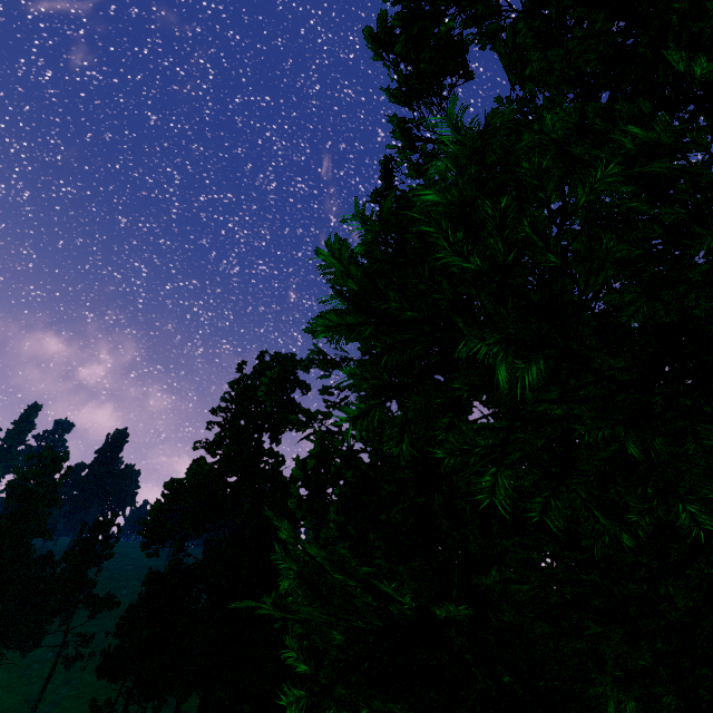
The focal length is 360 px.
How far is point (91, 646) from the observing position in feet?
246

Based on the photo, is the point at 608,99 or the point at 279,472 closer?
the point at 608,99

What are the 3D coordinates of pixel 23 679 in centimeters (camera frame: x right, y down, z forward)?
(-6087, 5903, 6525)

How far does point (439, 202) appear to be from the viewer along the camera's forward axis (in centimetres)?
253

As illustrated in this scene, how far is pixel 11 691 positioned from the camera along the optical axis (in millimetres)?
61938

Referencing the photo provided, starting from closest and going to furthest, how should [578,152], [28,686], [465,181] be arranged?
[465,181] → [578,152] → [28,686]

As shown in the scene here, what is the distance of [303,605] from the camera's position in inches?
93.6

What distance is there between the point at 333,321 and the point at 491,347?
138 cm

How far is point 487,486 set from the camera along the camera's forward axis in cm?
223

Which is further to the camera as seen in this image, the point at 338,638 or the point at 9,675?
the point at 9,675

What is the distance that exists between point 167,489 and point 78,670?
2657 inches

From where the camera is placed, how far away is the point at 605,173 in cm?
253

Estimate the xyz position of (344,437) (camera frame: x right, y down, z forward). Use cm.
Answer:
(-25, 175, 774)

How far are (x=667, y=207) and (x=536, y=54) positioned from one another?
18693 millimetres

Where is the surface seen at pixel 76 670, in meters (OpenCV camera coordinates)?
(-53.89, 60.31, 68.56)

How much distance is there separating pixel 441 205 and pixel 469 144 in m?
0.41

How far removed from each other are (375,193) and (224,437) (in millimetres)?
34120

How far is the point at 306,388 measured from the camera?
51625mm

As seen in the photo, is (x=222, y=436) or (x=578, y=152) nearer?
(x=578, y=152)

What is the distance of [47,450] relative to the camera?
7238 cm

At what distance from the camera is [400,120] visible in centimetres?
1088

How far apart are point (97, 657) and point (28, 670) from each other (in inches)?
427

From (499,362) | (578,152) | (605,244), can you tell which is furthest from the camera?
(578,152)
